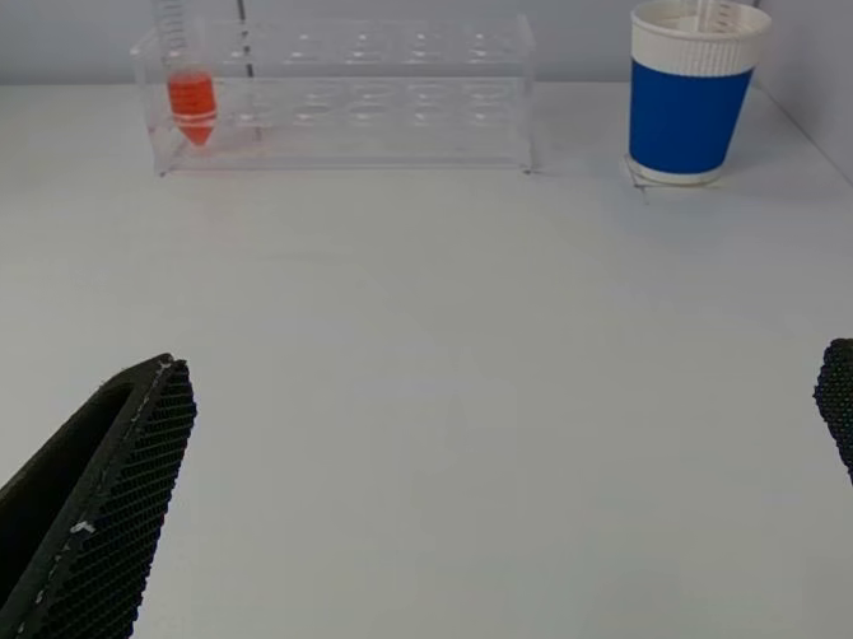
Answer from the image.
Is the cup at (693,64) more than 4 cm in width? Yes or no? Yes
